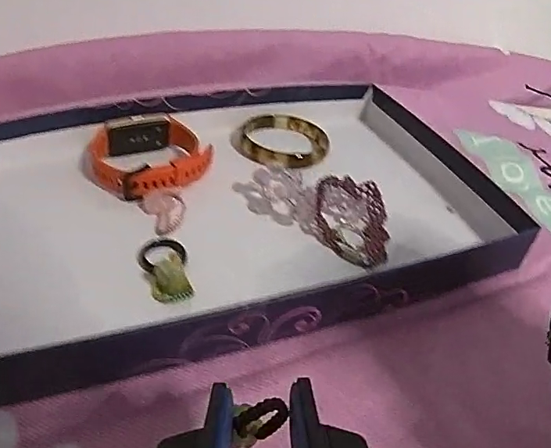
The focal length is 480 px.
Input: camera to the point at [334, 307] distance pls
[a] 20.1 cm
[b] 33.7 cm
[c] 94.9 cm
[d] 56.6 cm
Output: [a] 20.1 cm
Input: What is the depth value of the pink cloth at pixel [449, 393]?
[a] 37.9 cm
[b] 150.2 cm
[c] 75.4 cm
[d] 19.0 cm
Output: [d] 19.0 cm
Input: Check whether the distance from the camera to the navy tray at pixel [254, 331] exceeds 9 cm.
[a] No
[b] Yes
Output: [b] Yes
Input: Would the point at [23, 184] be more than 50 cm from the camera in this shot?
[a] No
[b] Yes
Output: [a] No
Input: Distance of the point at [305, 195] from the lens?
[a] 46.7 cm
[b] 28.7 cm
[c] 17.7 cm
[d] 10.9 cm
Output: [b] 28.7 cm
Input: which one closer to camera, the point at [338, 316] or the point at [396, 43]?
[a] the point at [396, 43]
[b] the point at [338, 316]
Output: [b] the point at [338, 316]
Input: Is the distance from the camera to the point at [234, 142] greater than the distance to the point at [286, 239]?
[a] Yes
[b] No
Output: [a] Yes
